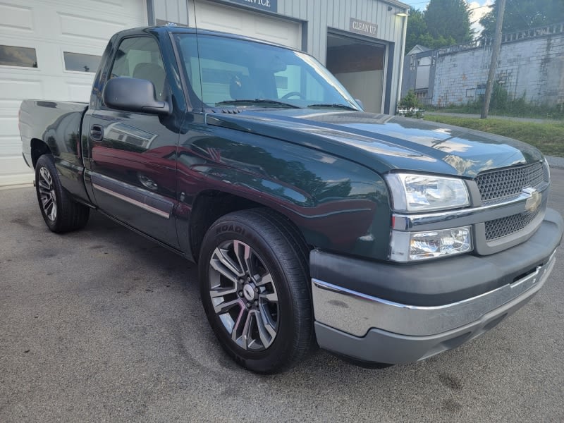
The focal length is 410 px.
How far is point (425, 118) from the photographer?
19.2 m

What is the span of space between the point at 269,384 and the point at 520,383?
127 centimetres

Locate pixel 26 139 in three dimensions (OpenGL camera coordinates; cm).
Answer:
(-282, 80, -454)

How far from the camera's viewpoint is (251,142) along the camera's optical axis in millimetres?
2002

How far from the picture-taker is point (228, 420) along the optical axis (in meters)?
1.80

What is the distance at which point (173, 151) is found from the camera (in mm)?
2432

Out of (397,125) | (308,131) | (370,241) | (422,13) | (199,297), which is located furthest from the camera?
(422,13)

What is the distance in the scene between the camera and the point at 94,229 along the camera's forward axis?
4555 mm

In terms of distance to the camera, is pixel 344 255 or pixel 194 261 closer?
pixel 344 255

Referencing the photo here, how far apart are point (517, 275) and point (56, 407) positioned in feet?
7.03

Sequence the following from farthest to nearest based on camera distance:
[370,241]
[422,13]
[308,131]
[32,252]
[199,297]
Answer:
[422,13] > [32,252] > [199,297] > [308,131] > [370,241]

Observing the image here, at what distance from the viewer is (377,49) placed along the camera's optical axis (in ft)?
45.3

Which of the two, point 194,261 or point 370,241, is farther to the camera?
point 194,261

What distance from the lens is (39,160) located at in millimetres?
4262

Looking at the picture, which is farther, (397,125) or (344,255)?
(397,125)

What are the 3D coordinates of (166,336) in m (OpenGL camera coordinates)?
(-0.69, -0.75, -2.46)

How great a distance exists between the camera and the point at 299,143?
1.84m

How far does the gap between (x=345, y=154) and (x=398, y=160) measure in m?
0.21

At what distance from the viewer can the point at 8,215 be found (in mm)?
5066

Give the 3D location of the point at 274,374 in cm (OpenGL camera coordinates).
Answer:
(-4, -79, -200)

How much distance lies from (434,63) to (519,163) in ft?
121

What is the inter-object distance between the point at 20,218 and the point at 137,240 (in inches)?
70.7

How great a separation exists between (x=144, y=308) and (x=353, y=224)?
71.2 inches
